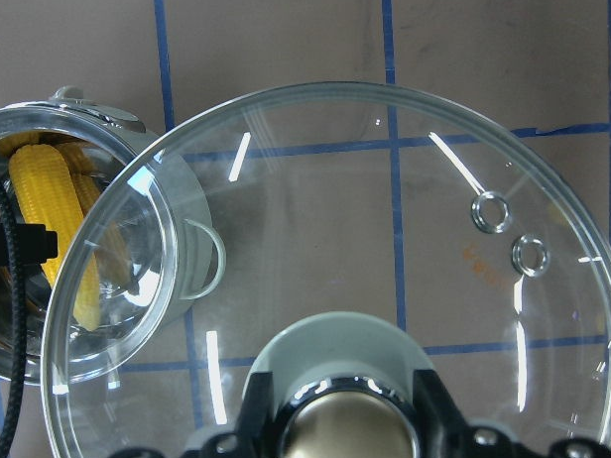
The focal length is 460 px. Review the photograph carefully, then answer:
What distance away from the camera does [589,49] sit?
0.478 metres

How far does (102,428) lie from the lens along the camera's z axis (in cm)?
21.3

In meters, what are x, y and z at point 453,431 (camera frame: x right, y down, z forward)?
(0.038, 0.052, 0.117)

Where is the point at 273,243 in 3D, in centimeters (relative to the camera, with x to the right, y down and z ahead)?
(-3.6, 1.6, 50.8)

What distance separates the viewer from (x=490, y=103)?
48.9 cm

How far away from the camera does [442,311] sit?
1.703 feet

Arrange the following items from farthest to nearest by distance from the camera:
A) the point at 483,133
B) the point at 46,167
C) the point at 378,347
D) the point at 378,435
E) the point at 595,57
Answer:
the point at 595,57 > the point at 46,167 > the point at 483,133 > the point at 378,347 > the point at 378,435

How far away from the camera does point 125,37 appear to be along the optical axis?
19.43 inches

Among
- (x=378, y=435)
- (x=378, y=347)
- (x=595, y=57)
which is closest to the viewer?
(x=378, y=435)

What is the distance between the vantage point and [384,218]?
0.508 metres

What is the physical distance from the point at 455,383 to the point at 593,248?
387 millimetres

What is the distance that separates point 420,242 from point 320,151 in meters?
0.153

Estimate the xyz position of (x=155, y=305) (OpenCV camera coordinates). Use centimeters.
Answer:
(-11.2, 5.7, 34.4)

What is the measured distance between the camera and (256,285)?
0.477 metres

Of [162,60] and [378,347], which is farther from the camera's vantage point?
[162,60]

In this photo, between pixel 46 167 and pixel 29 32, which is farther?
pixel 29 32

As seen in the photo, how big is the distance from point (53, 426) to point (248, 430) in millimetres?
125

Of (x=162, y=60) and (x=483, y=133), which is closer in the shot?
(x=483, y=133)

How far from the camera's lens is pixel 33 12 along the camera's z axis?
1.617ft

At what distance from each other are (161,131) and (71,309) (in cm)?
34.6

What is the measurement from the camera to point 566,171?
0.496 meters

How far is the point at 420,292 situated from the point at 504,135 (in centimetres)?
35.6

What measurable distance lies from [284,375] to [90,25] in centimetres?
49.0
